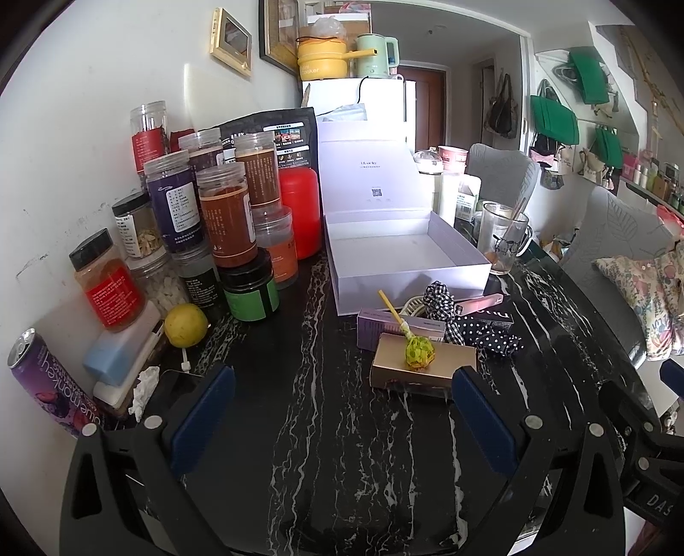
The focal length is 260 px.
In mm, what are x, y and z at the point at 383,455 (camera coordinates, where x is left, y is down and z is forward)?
(-37, 143, 192)

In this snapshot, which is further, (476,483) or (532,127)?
(532,127)

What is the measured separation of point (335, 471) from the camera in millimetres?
182

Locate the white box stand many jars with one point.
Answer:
(378, 273)

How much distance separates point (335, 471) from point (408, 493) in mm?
64

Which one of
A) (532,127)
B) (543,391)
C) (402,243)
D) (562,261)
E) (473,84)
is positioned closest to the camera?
(543,391)

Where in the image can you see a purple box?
[393,328]

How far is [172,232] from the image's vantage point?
0.841ft

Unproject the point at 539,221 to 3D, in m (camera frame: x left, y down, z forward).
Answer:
(-1.781, -0.612, 1.802)

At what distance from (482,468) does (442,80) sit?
438.3 cm

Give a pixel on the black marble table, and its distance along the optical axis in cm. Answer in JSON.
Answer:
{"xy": [325, 428], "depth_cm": 21.7}

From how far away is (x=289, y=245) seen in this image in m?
0.373

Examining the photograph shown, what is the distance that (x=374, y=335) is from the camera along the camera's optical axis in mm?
275

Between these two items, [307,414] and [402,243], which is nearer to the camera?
[307,414]

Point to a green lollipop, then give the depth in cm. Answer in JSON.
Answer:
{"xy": [418, 354], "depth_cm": 20.9}

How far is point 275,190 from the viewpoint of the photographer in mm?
339

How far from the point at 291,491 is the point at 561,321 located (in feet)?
1.396

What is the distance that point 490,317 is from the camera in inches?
11.34

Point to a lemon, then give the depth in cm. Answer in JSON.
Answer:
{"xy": [185, 324], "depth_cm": 27.2}

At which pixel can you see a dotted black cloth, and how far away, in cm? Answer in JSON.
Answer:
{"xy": [492, 338], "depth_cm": 26.8}

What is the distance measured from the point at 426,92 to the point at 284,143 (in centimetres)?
387.1

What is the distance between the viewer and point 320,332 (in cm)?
32.0

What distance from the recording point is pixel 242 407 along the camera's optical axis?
0.763 ft
